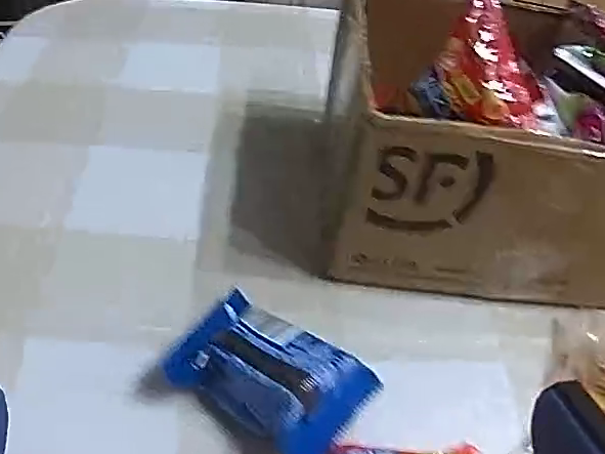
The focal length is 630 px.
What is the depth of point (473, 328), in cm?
33.7
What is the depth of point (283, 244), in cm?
37.8
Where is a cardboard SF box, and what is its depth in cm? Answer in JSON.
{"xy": [430, 205], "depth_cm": 31.6}
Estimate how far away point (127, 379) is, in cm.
28.6
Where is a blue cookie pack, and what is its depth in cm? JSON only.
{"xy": [254, 367], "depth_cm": 27.3}
